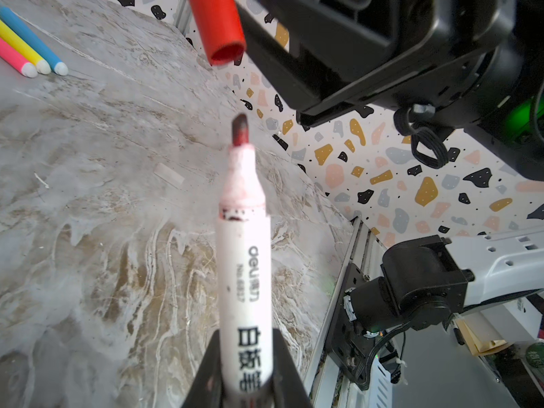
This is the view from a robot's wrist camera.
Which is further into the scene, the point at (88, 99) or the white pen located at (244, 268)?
the point at (88, 99)

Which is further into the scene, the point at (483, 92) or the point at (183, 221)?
the point at (183, 221)

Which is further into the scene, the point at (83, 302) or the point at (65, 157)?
the point at (65, 157)

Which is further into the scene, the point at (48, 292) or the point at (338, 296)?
the point at (338, 296)

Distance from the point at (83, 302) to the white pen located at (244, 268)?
about 181 mm

